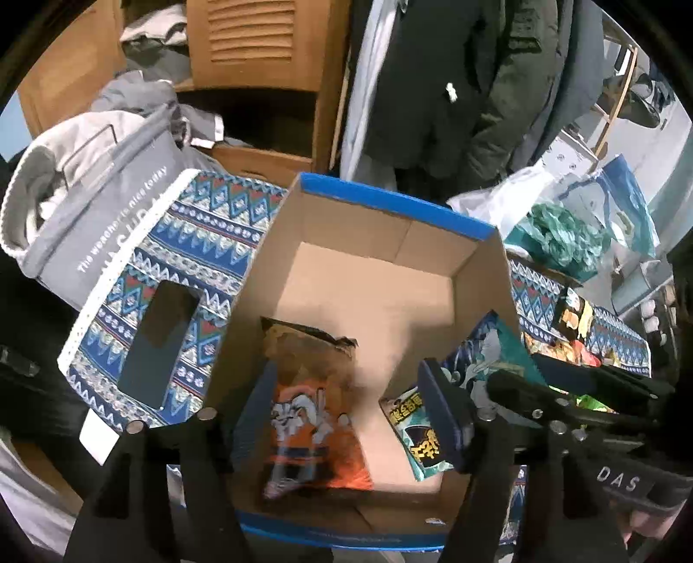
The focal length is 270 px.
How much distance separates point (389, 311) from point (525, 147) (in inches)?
17.81

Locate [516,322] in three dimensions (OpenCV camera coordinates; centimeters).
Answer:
(14.9, 2.7, 19.7)

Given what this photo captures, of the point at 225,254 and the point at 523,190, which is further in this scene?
the point at 523,190

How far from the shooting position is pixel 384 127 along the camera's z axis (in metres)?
0.447

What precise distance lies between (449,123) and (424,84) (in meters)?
0.101

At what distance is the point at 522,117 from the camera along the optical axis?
0.321 metres

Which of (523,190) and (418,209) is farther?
(523,190)

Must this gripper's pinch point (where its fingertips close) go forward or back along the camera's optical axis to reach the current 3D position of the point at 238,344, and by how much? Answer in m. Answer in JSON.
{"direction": "forward", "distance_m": 0.058}

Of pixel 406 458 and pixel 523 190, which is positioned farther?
pixel 523 190

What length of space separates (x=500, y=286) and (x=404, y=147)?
14.27 inches

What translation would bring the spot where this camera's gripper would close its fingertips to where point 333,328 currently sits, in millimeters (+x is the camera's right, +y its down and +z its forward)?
(-13, 7, 164)

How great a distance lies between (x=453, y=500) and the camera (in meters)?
0.185

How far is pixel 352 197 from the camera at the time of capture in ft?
0.879

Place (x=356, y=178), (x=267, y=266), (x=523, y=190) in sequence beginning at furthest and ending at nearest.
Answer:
(x=356, y=178)
(x=523, y=190)
(x=267, y=266)

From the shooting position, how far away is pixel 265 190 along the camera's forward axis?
371mm

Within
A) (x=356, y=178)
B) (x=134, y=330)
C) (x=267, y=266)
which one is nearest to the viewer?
(x=267, y=266)

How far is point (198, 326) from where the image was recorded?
28.0 centimetres

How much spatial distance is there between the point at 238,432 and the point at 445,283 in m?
0.327

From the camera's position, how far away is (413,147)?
46.2 centimetres

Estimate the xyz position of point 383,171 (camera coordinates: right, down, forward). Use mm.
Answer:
(108, -341, 698)

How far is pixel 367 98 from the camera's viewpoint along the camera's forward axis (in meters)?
0.453

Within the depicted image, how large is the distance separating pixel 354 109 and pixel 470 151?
272 millimetres

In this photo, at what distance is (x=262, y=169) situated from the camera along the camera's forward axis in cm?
72.2

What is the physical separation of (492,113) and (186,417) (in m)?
0.655

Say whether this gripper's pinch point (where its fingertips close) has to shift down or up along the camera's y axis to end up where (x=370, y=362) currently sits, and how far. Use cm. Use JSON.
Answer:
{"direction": "down", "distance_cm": 4.2}

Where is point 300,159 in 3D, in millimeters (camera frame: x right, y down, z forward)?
(-124, -367, 669)

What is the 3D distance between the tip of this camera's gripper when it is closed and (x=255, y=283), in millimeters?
115
